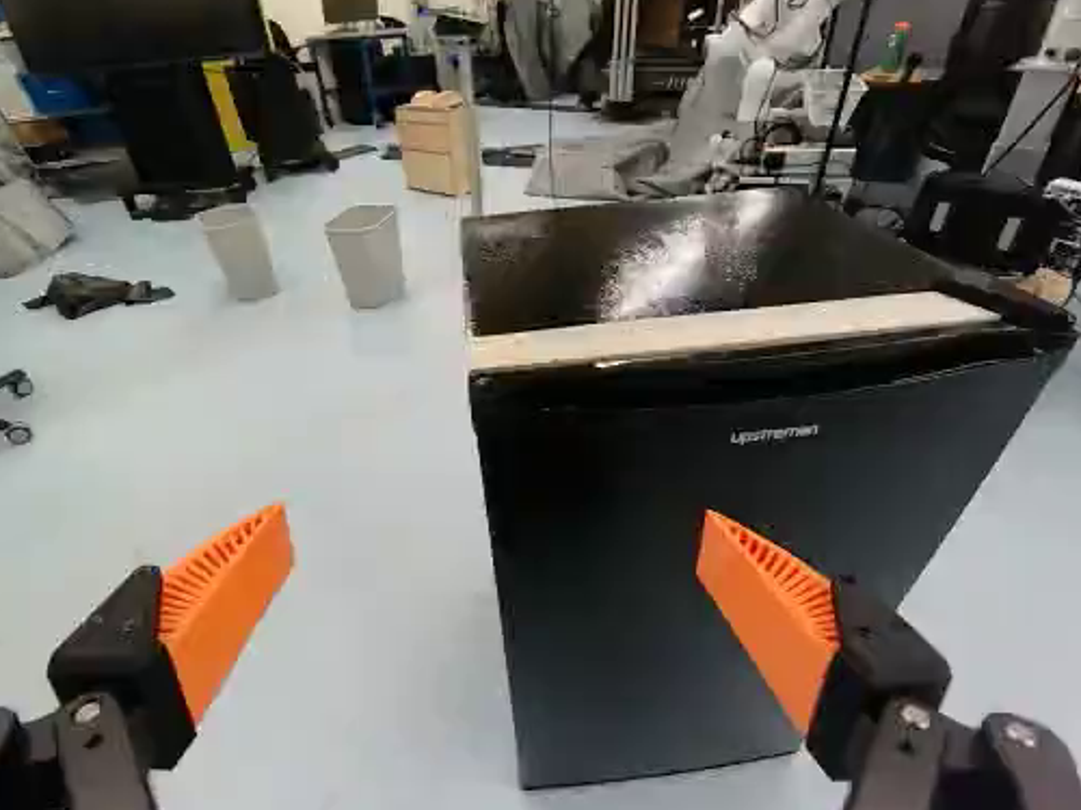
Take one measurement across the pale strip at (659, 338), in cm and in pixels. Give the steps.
Real span ≈ 42.2 cm
Endpoints: (470, 358), (978, 306)
Span in the image = √((978 − 470)² + (358 − 306)²) = 511 px
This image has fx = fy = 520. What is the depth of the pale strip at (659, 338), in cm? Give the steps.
Distance = focal length × real span ÷ span in the image = 520 × 42.2 ÷ 511 = 42.9 cm
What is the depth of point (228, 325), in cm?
226.5
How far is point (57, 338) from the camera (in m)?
2.281
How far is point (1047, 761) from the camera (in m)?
0.091
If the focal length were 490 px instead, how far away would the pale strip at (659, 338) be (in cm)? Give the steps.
Distance = focal length × real span ÷ span in the image = 490 × 42.2 ÷ 511 = 40.5 cm
